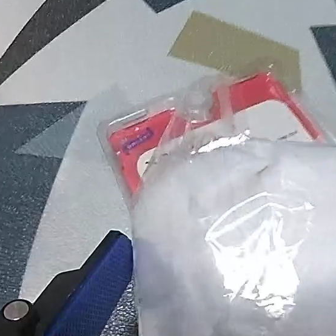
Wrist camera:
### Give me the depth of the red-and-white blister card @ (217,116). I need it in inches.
About 7.5 inches

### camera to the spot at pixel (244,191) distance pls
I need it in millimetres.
About 113 millimetres

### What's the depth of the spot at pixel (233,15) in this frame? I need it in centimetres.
About 24.9 centimetres

